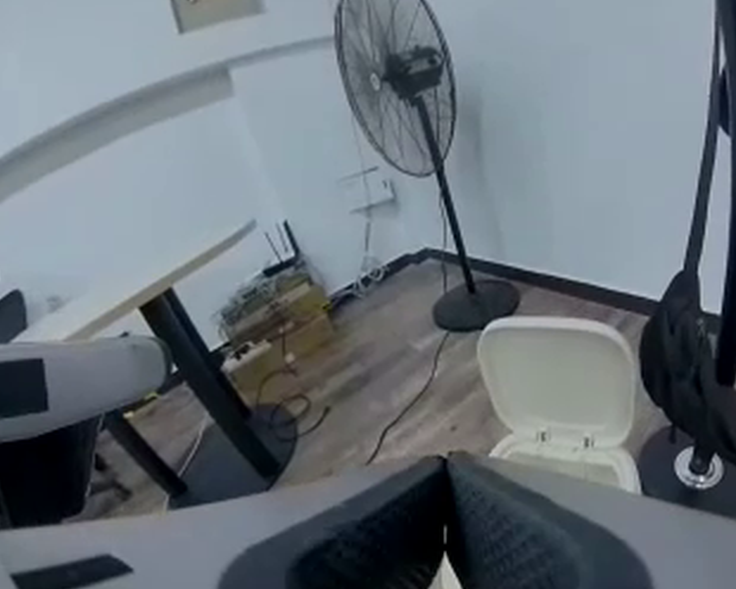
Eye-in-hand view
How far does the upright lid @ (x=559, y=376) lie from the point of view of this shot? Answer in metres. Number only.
0.39
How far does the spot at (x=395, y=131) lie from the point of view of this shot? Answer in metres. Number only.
1.39
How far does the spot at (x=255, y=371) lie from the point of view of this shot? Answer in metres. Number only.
1.77
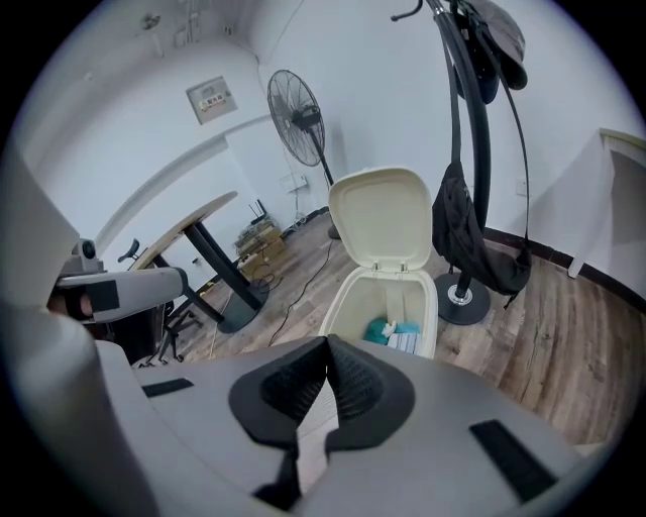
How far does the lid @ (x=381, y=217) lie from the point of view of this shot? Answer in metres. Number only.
0.28
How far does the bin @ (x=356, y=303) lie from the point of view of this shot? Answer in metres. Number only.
0.42
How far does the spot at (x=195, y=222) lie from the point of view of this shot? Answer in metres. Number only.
0.77
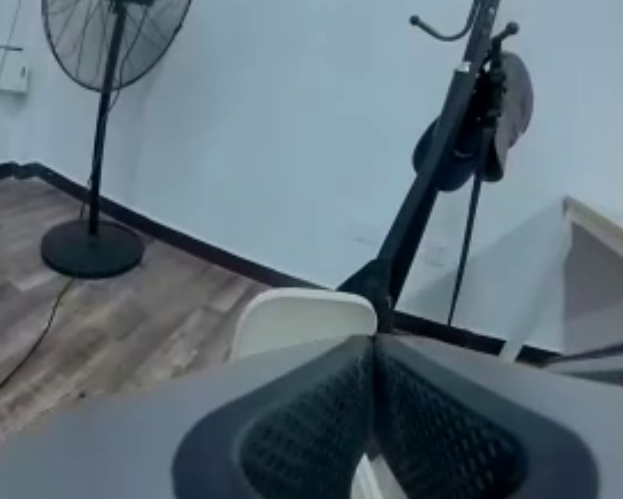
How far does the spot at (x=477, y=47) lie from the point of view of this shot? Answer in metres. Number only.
0.55
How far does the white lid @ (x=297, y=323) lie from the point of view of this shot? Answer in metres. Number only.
0.48
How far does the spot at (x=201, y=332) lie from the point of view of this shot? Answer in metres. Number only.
1.24
